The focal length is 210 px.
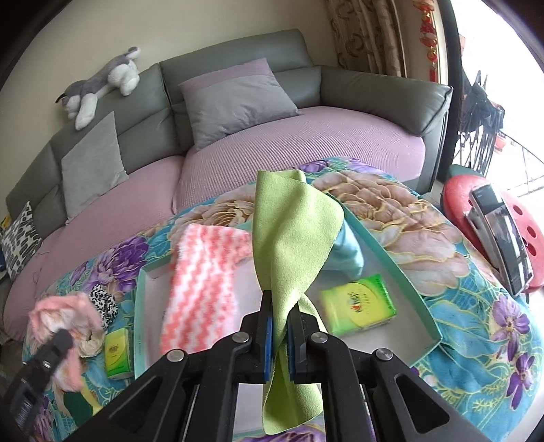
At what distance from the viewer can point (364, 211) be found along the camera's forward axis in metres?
0.277

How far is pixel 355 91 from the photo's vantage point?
2.418ft

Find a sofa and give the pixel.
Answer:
(238, 143)

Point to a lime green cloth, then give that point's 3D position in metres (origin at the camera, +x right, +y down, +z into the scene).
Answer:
(293, 232), at (0.013, 0.007, 0.124)

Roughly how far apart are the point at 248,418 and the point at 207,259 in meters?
0.175

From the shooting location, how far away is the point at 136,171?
755mm

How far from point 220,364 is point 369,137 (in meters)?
0.626

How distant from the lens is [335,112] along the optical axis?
2.305 feet

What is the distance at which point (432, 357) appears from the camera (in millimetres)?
122

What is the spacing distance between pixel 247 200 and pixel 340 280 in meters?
0.221

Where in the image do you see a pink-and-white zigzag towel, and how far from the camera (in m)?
(201, 283), 0.208 m

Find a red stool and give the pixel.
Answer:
(462, 196)

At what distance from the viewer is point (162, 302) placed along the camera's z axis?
240 millimetres

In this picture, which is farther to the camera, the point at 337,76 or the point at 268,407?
the point at 337,76

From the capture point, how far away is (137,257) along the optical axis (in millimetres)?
326

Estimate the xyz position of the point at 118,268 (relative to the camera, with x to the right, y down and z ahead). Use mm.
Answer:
(-294, 82, 316)

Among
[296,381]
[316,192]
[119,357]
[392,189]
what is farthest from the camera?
[392,189]

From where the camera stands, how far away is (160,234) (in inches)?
14.12

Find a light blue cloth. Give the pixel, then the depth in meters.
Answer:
[348, 253], 0.181 meters

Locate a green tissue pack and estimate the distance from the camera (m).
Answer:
(358, 304), 0.165 m

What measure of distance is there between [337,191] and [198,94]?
69.4cm

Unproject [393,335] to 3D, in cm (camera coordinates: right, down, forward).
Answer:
(11.5, 10.5, 15.3)

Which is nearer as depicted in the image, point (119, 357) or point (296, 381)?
point (296, 381)
